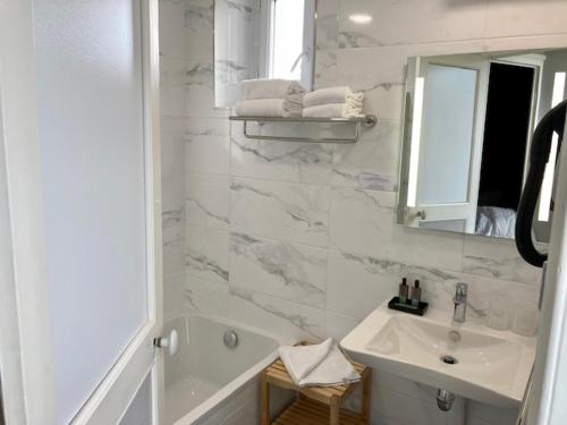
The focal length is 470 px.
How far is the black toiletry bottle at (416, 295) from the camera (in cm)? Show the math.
Edge pixels: (418, 279), (414, 306)
True span ≈ 11.8 cm
Span in the image = √((418 - 414)² + (306 - 279)²) = 27 px
Depth = focal length × true span / span in the image = 470 × 11.8 / 27 = 205.4 cm
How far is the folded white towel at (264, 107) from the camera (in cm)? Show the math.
Edge pixels: (234, 107), (301, 107)
True span ≈ 30.5 cm
Span in the image = 301 - 234 = 67 px
Depth = focal length × true span / span in the image = 470 × 30.5 / 67 = 214.0 cm
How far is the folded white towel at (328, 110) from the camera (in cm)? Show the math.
Edge pixels: (301, 111), (362, 110)
True span ≈ 25.6 cm
Span in the image = √((362 - 301)² + (111 - 110)²) = 61 px
Depth = focal length × true span / span in the image = 470 × 25.6 / 61 = 197.2 cm
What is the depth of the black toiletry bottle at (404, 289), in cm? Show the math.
Edge pixels: (404, 277), (403, 303)
True span ≈ 11.5 cm
Span in the image = √((404 - 403)² + (303 - 277)²) = 26 px
Depth = focal length × true span / span in the image = 470 × 11.5 / 26 = 207.9 cm
